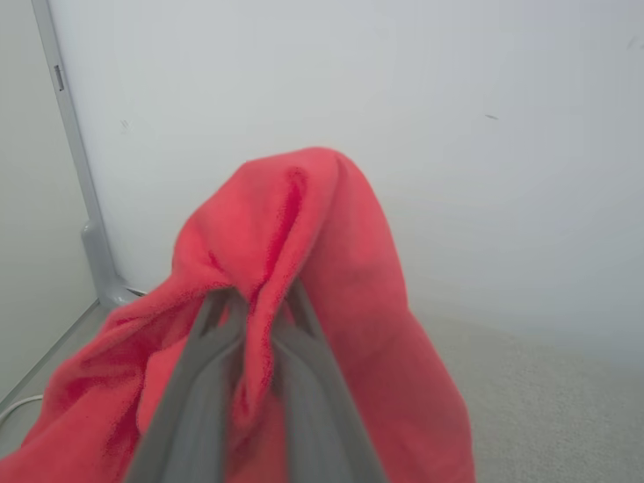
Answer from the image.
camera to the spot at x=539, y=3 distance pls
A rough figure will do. 0.43 metres
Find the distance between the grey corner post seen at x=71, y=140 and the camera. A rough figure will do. 0.63 metres
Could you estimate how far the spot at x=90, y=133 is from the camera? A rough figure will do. 0.70 metres
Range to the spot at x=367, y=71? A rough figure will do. 0.51 metres
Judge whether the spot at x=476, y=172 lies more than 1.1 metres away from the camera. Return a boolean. false
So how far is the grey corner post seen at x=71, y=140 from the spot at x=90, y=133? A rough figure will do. 0.07 metres
